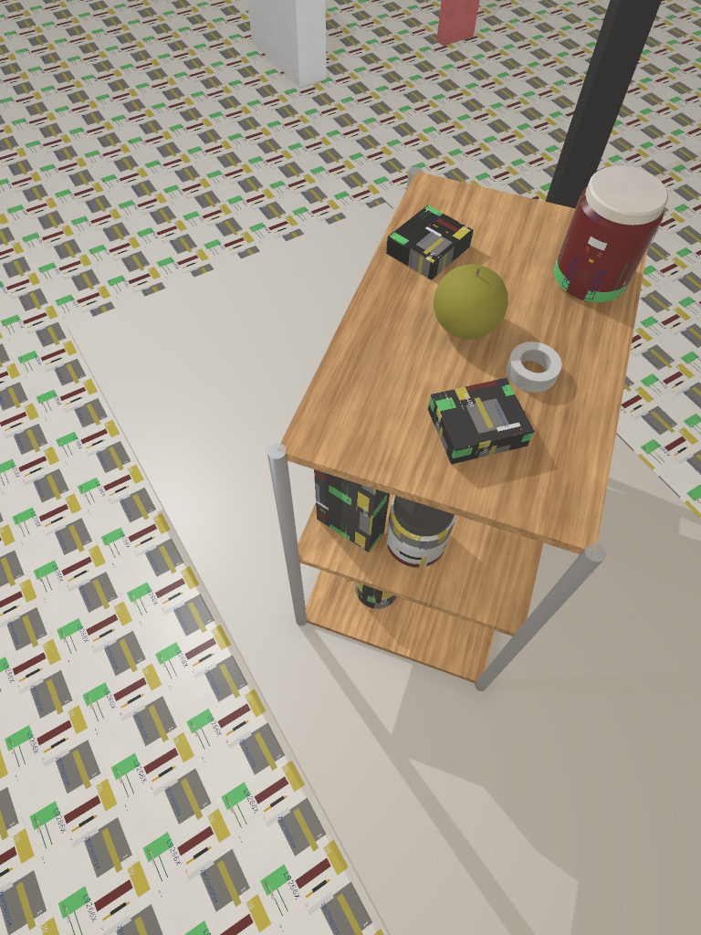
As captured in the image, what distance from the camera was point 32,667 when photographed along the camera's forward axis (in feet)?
5.621

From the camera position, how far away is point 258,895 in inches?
57.61

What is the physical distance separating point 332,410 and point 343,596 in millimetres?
525

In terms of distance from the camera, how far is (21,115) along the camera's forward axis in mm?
3014

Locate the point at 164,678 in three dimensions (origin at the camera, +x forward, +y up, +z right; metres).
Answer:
(1.706, -0.562, -0.494)

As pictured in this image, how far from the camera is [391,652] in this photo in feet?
3.488

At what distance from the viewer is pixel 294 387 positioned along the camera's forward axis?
4.424ft

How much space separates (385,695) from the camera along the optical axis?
1031 mm

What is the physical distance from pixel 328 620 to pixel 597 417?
59.7 centimetres

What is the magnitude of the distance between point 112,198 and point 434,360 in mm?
2519

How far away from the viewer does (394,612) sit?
3.573ft

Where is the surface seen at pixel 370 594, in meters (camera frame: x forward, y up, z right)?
(1.037, -0.206, 0.032)

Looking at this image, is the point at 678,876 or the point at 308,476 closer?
the point at 678,876

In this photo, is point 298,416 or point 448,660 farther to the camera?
point 448,660

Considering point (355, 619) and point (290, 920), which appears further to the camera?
point (290, 920)

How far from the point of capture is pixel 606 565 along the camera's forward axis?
1155 millimetres

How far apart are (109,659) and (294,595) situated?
100.7cm
